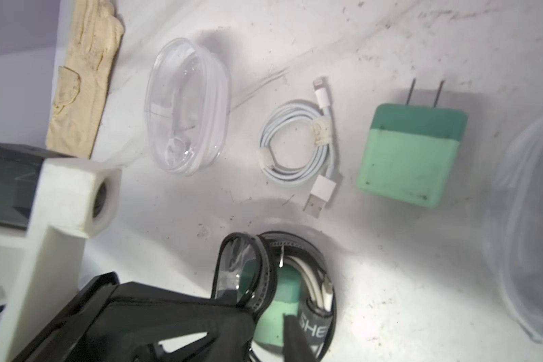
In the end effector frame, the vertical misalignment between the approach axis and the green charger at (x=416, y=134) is 6.3 cm up.
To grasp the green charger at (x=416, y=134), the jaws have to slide right.
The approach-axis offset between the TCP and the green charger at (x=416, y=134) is 5.5 cm.
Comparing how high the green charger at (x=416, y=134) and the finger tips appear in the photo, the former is higher.
